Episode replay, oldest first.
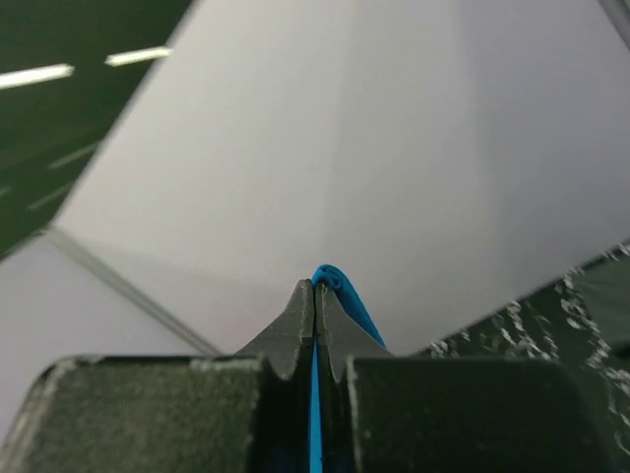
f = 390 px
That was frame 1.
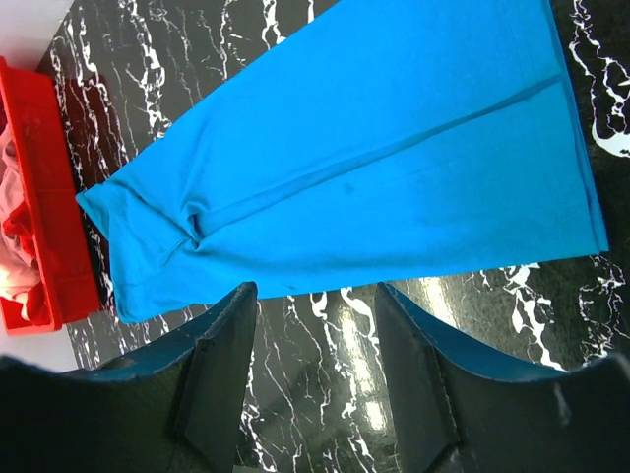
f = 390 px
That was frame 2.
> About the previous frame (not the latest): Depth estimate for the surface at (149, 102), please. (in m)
0.784
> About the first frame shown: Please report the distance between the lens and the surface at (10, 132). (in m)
1.567
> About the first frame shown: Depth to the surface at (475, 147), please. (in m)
0.739
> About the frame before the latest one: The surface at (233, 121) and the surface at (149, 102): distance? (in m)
0.180
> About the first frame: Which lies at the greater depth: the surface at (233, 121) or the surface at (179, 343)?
surface at (179, 343)
